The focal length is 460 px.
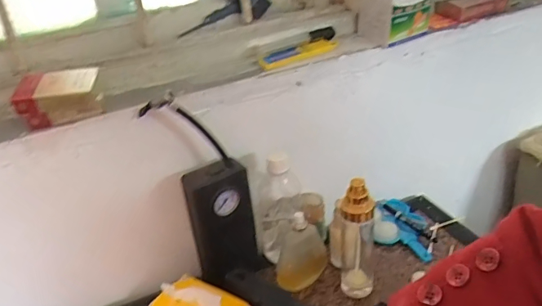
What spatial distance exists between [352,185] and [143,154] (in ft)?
0.908

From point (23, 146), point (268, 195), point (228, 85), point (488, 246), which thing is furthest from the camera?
point (268, 195)

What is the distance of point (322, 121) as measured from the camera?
0.724m

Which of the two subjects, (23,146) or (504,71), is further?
(504,71)

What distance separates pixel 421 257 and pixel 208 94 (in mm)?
384

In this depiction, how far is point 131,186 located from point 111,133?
93 mm

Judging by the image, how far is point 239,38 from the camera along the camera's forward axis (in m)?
0.684

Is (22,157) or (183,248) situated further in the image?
(183,248)

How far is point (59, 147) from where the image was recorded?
1.868 ft

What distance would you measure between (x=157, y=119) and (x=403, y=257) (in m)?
0.403

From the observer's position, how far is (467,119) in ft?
2.992

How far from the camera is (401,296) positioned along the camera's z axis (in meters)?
0.368

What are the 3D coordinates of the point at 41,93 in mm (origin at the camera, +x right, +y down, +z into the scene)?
(-261, -67, 529)

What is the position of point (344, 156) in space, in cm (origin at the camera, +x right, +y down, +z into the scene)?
(12.6, 0.6, 79.1)

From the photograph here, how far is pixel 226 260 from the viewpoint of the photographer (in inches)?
26.15

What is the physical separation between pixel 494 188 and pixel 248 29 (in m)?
0.513

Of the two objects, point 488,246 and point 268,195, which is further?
point 268,195

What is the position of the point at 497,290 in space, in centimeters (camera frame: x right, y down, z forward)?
(16.1, 9.7, 33.0)

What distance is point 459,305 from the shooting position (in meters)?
0.334

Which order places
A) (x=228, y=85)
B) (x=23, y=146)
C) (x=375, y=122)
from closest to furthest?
(x=23, y=146) → (x=228, y=85) → (x=375, y=122)

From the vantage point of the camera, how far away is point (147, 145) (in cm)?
61.2

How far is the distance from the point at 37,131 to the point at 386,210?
528 mm

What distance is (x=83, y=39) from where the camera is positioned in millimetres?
640
